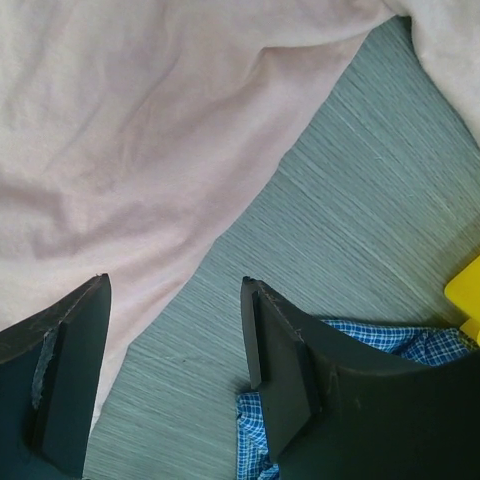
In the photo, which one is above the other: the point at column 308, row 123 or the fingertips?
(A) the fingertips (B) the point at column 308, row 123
B

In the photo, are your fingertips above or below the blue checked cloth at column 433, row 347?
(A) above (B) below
A

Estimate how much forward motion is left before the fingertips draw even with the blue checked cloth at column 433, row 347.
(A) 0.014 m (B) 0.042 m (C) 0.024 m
B

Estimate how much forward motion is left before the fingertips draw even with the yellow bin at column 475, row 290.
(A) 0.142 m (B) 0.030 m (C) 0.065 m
C

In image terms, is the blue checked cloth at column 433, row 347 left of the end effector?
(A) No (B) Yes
A

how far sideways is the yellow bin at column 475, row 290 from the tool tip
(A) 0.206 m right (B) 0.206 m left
A

